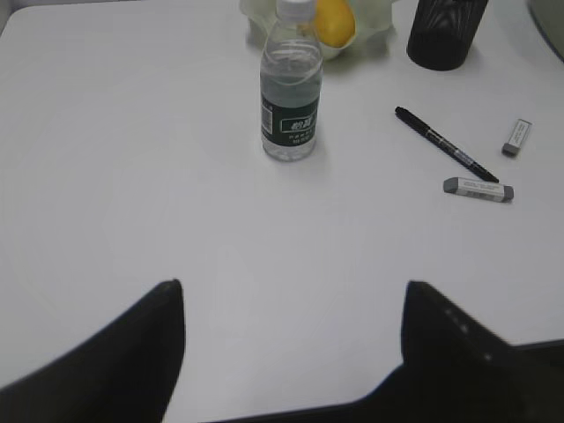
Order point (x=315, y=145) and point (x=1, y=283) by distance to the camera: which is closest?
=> point (x=1, y=283)
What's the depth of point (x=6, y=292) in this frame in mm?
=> 372 mm
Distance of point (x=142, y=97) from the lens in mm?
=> 524 mm
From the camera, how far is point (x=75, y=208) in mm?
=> 425 mm
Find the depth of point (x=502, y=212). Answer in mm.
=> 432 mm
